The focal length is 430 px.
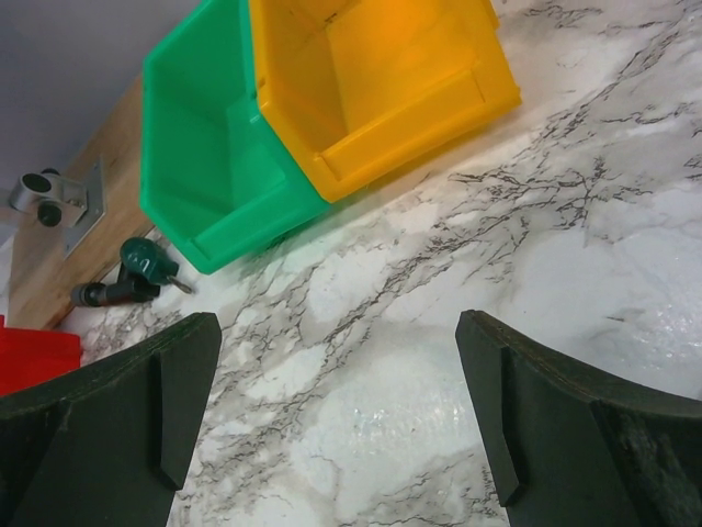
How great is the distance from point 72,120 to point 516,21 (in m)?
0.581

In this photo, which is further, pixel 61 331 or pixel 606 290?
pixel 61 331

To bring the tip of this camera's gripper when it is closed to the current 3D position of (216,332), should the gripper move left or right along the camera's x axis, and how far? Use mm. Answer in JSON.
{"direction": "left", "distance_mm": 41}

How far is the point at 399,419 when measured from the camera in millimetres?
233

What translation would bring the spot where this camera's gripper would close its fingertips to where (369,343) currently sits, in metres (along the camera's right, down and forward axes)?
(0.015, 0.026, 0.106)

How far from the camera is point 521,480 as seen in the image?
0.319ft

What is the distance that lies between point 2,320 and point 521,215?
1.624 ft

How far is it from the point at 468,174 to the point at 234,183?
0.678 feet

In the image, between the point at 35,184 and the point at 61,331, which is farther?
the point at 61,331

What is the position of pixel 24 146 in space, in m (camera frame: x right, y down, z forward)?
(-0.462, -0.167, 0.597)

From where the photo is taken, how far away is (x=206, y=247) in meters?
0.304

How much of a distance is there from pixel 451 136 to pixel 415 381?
0.132 meters

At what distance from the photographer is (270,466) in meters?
0.277

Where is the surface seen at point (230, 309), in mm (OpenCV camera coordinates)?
(-96, 34, 337)

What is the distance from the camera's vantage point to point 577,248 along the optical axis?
0.200 metres

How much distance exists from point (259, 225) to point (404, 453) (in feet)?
0.539

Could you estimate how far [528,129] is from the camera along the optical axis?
0.748 feet

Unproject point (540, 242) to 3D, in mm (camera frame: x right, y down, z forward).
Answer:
(92, -12, 211)

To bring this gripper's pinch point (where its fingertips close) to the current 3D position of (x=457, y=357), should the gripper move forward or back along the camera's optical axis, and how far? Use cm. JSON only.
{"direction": "forward", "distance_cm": 7.3}

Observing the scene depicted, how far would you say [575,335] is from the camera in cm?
19.2

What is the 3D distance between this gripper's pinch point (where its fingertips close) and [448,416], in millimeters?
104

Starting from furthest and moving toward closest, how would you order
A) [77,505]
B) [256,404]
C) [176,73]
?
[176,73] → [256,404] → [77,505]

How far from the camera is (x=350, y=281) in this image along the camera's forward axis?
274 millimetres

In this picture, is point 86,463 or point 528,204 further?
point 528,204

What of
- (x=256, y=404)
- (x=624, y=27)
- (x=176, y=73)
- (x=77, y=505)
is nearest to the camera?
(x=77, y=505)

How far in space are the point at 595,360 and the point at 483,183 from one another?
0.346ft

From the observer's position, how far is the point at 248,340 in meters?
0.317
